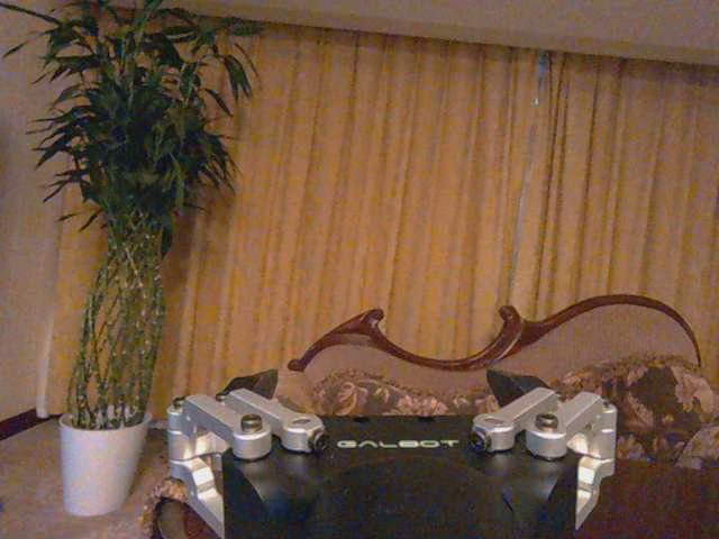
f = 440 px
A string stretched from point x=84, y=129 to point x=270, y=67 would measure 1.11 m.
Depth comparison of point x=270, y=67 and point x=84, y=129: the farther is point x=270, y=67.
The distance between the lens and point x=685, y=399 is 1.53 m.
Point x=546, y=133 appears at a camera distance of 2.38 m.
